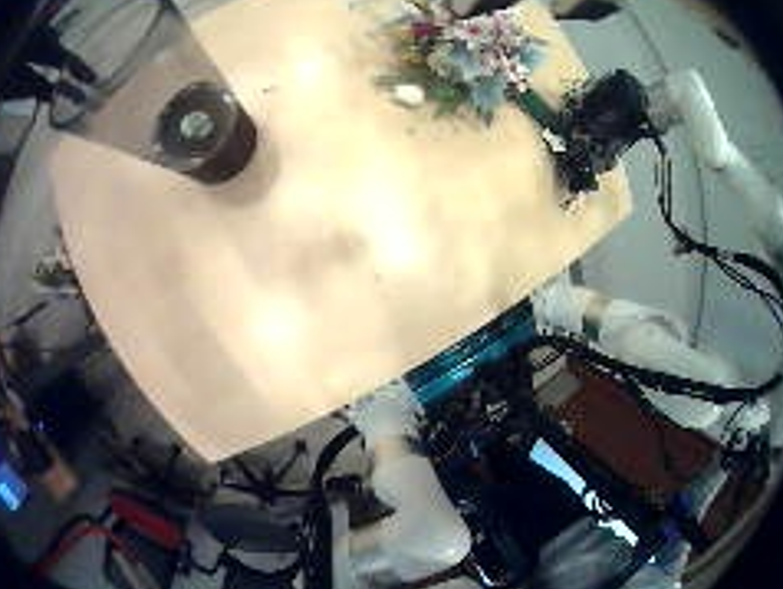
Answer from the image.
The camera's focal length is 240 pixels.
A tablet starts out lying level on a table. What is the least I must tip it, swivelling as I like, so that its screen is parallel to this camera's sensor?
about 19°
